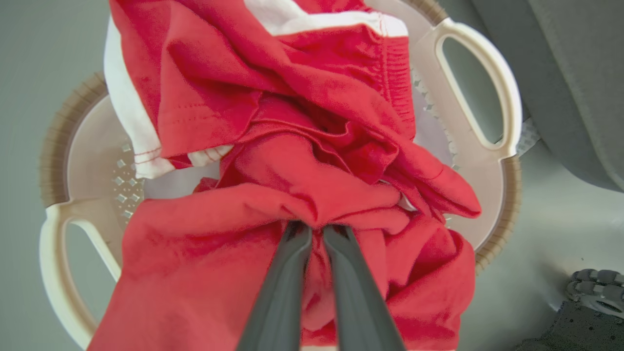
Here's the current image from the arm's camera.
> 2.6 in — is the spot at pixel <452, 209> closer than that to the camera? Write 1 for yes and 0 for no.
0
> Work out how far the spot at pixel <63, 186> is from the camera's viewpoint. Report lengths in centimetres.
14.1 cm
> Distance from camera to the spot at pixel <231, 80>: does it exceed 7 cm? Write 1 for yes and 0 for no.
1
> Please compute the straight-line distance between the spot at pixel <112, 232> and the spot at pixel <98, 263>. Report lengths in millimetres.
173 mm
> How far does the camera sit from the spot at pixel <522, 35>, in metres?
0.273 m
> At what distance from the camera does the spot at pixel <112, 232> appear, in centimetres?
16.5 cm
